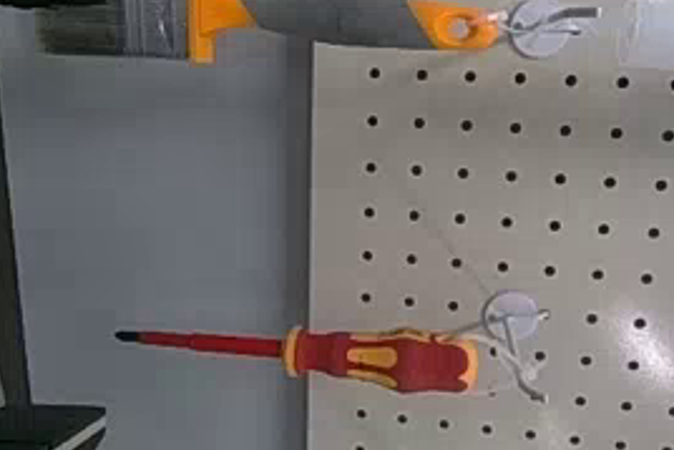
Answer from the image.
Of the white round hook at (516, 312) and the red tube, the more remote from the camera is the white round hook.
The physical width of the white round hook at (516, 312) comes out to 3cm.
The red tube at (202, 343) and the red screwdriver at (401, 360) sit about 11cm from each other.
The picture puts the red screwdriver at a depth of 27cm.
